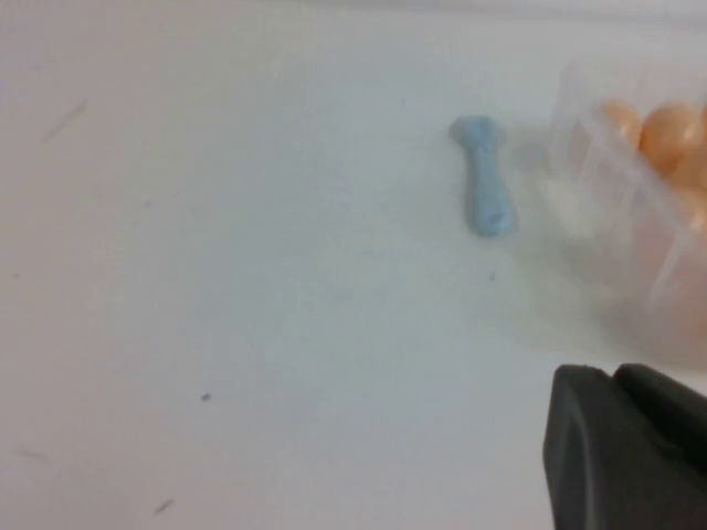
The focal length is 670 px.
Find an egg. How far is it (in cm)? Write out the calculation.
Position in the image: (622, 115)
Endpoints: (606, 100), (640, 134)
Span in the image = √((640 − 606)² + (134 − 100)²) = 48 px
Physical span ≈ 3.2 cm
Distance from the camera = focal length × physical span ÷ span in the image = 670 × 3.2 ÷ 48 = 44.7 cm
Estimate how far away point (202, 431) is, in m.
0.282
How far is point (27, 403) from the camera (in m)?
0.286
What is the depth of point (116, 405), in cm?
28.9
